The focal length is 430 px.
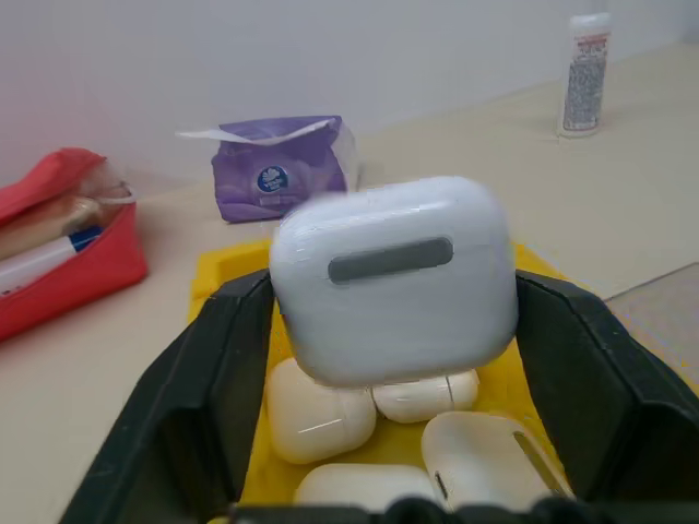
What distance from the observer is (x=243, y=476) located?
7.3 cm

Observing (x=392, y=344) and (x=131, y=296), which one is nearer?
(x=392, y=344)

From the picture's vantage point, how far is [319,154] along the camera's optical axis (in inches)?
14.31

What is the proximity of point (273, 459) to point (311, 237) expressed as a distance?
120 mm

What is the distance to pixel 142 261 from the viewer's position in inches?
14.49

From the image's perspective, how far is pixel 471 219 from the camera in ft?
0.276

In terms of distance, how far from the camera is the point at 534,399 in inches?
3.45

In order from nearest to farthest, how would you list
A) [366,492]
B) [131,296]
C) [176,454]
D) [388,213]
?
1. [176,454]
2. [388,213]
3. [366,492]
4. [131,296]

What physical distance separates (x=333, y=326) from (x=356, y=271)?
0.013 metres

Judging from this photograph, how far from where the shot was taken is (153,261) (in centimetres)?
38.8

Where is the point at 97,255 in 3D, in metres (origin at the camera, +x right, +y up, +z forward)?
(-0.204, 0.005, 0.337)

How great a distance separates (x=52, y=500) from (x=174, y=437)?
0.629 ft

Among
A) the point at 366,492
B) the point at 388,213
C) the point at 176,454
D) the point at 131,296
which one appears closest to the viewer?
the point at 176,454

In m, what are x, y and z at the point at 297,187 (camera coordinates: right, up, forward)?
(-0.049, 0.067, 0.381)

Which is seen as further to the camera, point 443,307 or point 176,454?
point 443,307

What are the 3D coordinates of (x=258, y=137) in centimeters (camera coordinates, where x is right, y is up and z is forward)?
(-8.6, 11.5, 39.0)

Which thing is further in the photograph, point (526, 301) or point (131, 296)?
point (131, 296)

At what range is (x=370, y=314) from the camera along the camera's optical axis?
0.089 metres

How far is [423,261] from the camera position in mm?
86

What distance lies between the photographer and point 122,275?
35.0 centimetres

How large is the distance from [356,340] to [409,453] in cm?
10.3

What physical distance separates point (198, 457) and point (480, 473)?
8.2 centimetres

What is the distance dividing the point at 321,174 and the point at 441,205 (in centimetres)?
29.9
